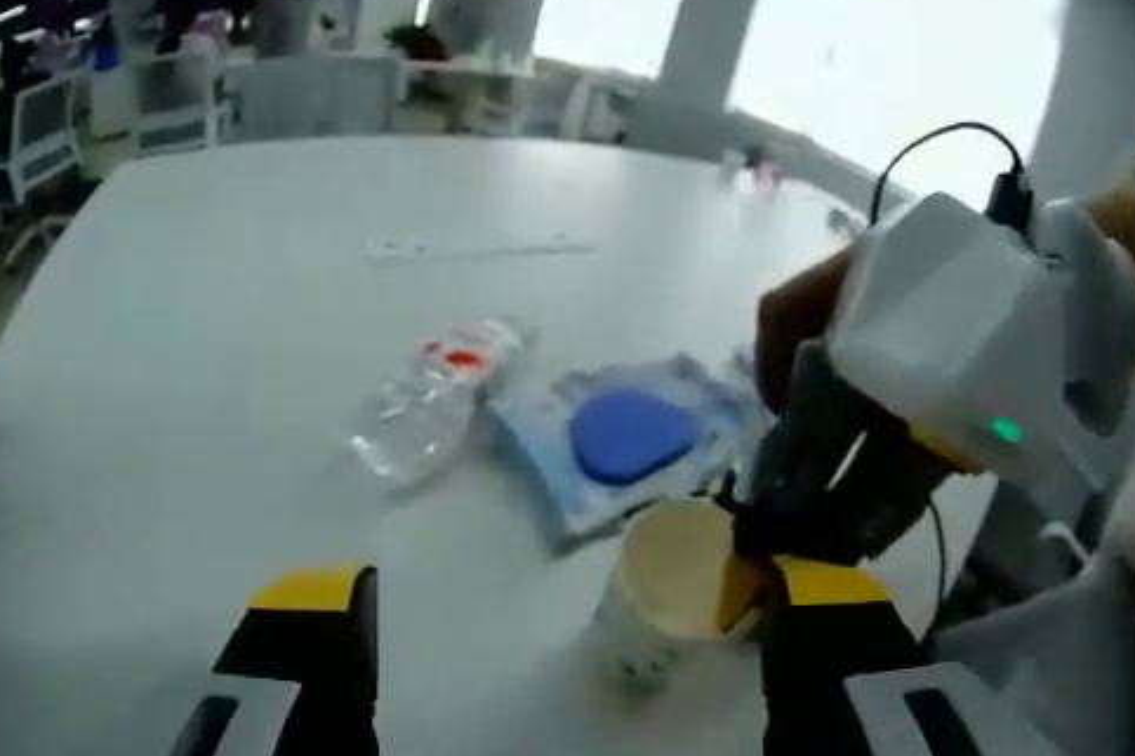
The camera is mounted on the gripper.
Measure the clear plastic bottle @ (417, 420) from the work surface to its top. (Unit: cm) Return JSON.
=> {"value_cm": 5.6}
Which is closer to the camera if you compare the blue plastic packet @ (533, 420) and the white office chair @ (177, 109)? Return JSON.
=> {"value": "blue plastic packet"}
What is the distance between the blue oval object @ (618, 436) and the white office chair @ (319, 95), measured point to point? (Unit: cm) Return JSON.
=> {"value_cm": 125.8}
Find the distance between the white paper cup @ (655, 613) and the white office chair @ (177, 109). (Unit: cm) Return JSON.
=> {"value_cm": 259.9}
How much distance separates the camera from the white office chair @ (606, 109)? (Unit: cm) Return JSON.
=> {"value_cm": 283.7}
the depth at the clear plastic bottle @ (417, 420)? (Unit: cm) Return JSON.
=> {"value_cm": 28.4}
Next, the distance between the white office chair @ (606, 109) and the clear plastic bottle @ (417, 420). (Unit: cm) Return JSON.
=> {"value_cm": 302.7}
